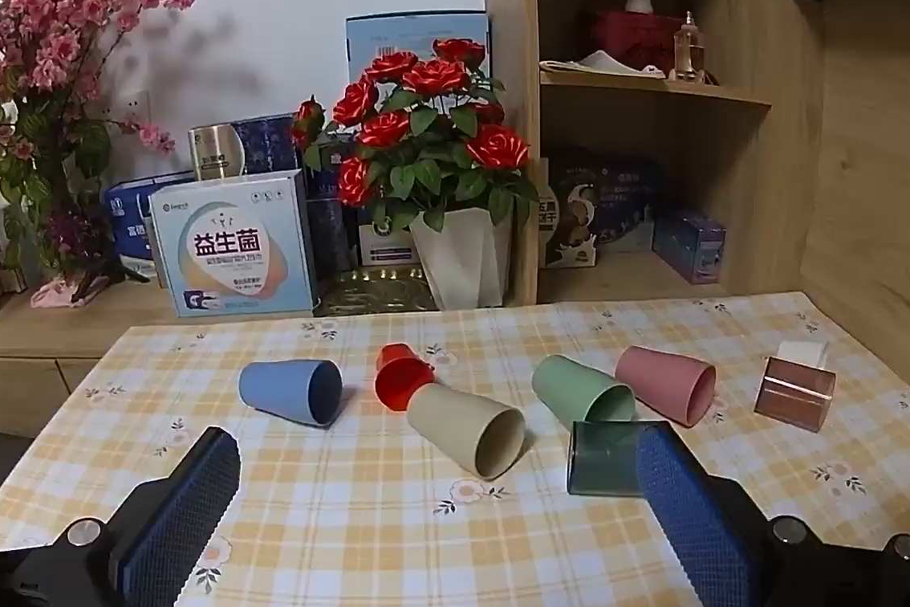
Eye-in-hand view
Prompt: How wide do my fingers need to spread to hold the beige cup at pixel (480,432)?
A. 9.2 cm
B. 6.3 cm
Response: B.

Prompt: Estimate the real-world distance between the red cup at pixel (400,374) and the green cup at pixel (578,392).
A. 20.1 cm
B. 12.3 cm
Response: A.

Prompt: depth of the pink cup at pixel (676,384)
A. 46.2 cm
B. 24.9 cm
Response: A.

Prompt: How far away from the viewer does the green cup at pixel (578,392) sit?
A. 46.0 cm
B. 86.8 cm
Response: A.

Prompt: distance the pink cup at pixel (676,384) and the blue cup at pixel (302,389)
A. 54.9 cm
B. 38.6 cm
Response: B.

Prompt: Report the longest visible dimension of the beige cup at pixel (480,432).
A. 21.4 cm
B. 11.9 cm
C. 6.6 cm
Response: B.

